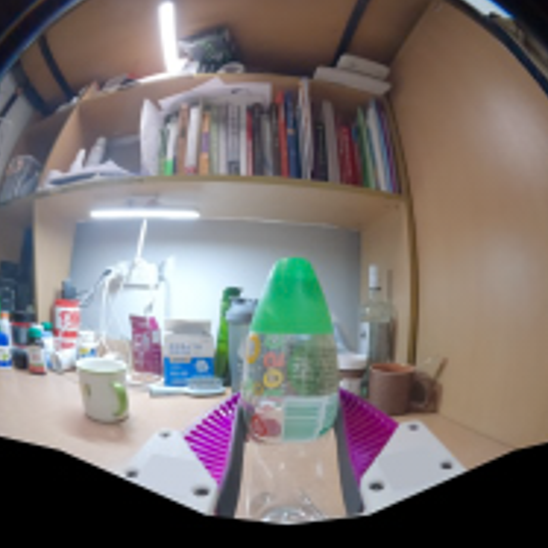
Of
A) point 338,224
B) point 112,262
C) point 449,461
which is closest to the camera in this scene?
point 449,461

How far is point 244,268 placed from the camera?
0.85 metres

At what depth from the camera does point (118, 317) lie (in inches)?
30.51

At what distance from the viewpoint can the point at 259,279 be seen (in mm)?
847

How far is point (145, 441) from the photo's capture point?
26.5 cm

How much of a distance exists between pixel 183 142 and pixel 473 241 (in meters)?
0.64

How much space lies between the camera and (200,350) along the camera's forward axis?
56.8 centimetres

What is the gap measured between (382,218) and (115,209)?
2.221ft

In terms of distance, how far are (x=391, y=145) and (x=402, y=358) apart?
52.7cm

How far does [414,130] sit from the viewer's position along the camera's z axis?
0.48m

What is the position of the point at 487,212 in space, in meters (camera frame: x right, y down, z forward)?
(0.340, -0.108, 0.294)

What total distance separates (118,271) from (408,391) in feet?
2.80

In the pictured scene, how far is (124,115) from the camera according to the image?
0.62 m

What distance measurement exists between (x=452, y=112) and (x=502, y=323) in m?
0.41

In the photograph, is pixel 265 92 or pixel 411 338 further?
pixel 265 92

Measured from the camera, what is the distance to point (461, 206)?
361 millimetres

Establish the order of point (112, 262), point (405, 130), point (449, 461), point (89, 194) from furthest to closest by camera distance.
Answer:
point (112, 262)
point (405, 130)
point (89, 194)
point (449, 461)

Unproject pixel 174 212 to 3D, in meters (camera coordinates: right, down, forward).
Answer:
(-0.234, -0.147, 0.559)

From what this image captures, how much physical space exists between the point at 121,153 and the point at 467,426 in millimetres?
1342

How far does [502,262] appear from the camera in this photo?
26.5cm

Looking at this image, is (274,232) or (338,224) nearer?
(338,224)

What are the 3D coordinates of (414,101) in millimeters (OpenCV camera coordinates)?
(343, -448, 457)
